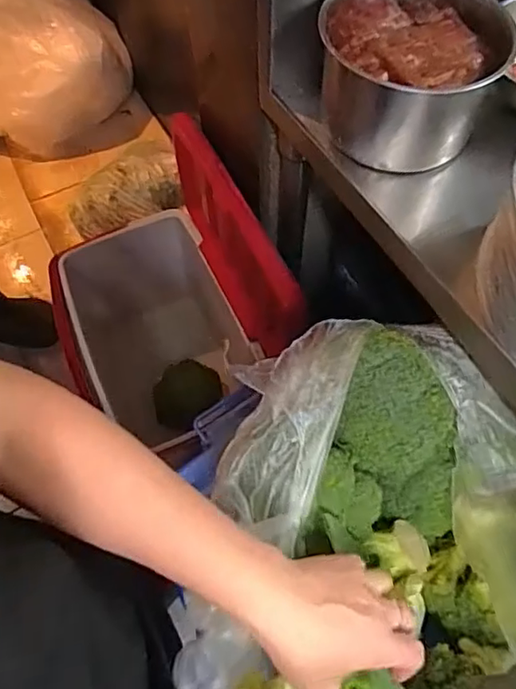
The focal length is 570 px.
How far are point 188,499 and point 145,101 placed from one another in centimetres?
162.8

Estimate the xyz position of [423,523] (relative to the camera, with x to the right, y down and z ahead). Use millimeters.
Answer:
(150, 155, 551)

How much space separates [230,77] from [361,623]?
1593 mm

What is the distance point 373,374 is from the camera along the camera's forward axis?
1.581 ft

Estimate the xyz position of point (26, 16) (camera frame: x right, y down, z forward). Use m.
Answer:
(-0.584, -0.826, 1.308)

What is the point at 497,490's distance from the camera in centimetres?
49.6

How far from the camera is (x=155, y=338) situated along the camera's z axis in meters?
1.40

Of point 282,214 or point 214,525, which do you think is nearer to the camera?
point 214,525

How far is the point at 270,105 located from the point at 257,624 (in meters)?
0.46

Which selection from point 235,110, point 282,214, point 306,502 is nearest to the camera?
point 306,502

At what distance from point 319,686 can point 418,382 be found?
0.22 m

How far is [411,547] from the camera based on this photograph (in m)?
0.54

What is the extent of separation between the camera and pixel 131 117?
5.621 feet

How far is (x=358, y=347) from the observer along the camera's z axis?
0.49 metres

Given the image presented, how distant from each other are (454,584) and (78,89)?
1.37 m

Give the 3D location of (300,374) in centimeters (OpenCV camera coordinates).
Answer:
(3.6, 2.1, 49.5)

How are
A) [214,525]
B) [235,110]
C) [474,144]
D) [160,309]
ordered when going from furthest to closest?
[235,110] > [160,309] > [474,144] > [214,525]

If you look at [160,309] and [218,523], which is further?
[160,309]

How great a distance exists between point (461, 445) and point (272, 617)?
22.0 centimetres

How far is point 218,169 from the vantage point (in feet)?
2.81

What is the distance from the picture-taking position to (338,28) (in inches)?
18.80

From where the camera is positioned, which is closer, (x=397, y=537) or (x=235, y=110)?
(x=397, y=537)

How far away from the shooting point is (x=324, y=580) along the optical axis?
0.41 metres
